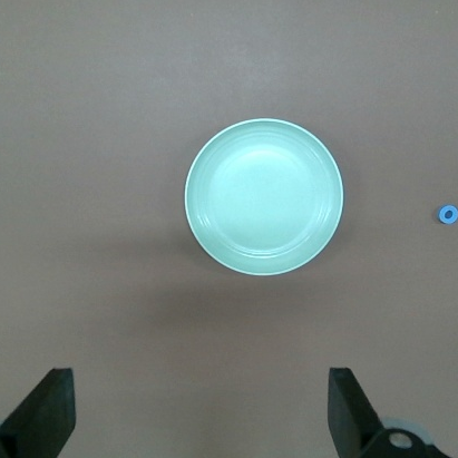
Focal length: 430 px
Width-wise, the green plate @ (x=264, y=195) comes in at 19.6 cm.
